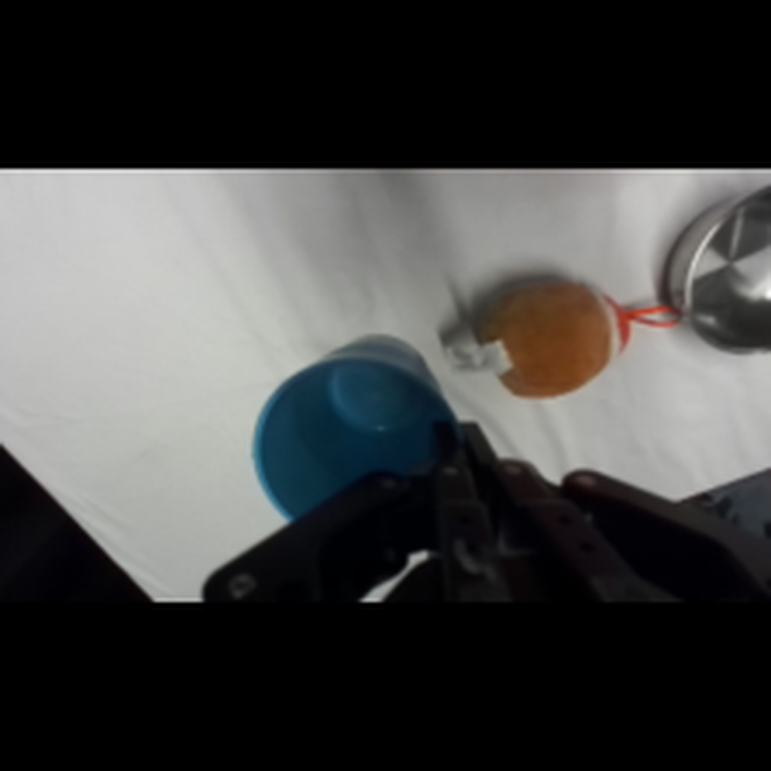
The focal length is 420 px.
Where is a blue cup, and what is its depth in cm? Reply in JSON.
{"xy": [349, 431], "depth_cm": 21.0}
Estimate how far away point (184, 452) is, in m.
0.464
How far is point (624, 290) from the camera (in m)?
0.382
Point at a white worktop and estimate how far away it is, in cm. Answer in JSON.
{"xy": [156, 294], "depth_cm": 39.2}
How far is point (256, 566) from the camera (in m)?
0.084
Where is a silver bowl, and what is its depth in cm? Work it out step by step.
Location: (731, 273)
Edge pixels: (714, 204), (714, 342)
Apparent span = 342 - 204 = 138 px
True span ≈ 11.3 cm
Distance from the camera = focal length · true span / apparent span = 420 · 11.3 / 138 = 34.4 cm
